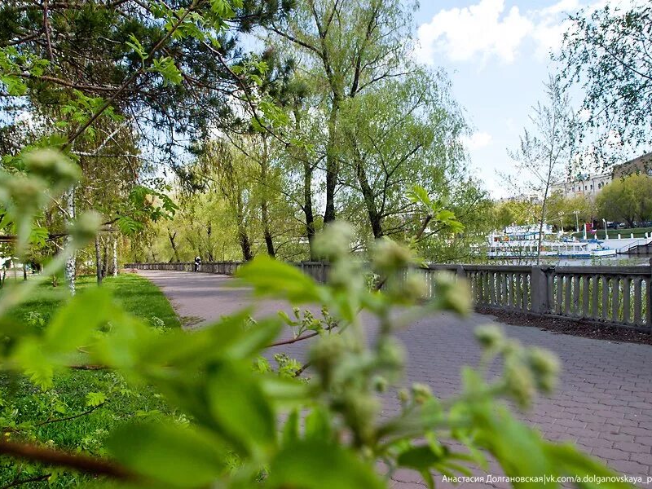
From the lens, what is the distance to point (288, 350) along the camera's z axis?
843cm

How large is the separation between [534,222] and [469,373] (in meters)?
26.4

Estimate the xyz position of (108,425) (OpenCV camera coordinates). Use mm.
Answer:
(-2139, 1784, 4337)

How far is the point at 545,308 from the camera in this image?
10.9 metres

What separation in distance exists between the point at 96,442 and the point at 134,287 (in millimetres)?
21856

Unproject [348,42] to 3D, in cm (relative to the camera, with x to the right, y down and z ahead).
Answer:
(91, -828, 1840)

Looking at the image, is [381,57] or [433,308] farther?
[381,57]

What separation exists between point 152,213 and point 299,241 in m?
20.9

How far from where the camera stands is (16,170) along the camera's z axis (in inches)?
78.7

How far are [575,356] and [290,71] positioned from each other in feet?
22.1

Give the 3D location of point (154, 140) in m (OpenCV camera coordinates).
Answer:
(-2.70, -1.63, 6.95)

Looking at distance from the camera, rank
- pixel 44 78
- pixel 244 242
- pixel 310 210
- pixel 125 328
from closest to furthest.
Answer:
pixel 125 328 < pixel 44 78 < pixel 310 210 < pixel 244 242

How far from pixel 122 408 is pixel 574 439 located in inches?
194

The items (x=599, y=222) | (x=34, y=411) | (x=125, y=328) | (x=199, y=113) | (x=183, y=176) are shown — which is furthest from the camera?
(x=599, y=222)

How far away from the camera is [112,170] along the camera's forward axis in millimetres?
11009

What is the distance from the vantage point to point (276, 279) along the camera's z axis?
1.08ft

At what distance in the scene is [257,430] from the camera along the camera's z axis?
297mm

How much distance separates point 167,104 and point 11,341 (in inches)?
211

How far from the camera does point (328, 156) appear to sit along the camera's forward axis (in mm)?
17120

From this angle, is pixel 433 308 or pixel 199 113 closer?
pixel 433 308

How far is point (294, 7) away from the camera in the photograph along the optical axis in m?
6.29

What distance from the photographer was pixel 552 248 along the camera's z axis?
34.1m

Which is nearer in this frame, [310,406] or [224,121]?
[310,406]
